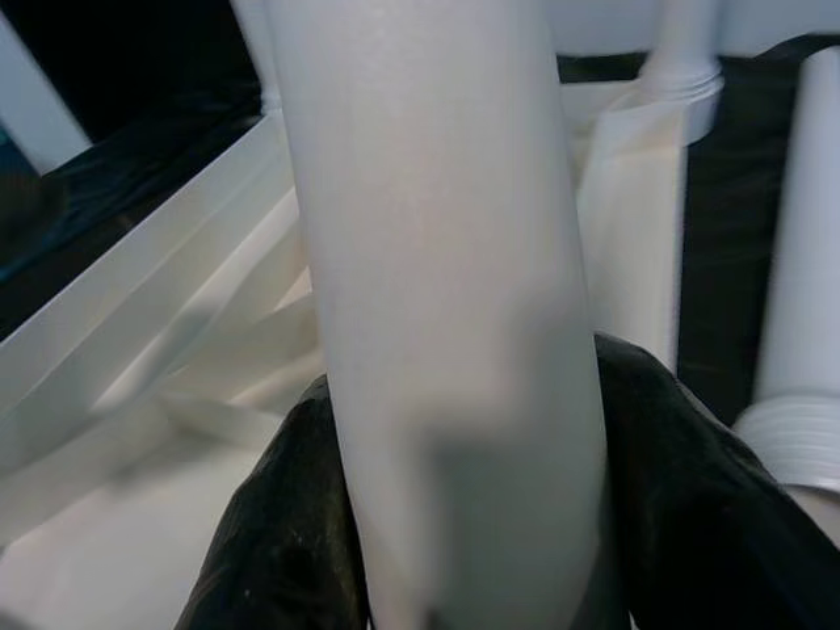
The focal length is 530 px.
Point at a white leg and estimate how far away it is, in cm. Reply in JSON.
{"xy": [421, 105], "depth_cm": 5.6}
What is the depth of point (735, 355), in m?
0.25
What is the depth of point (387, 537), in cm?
6.1
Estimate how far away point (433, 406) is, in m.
0.06
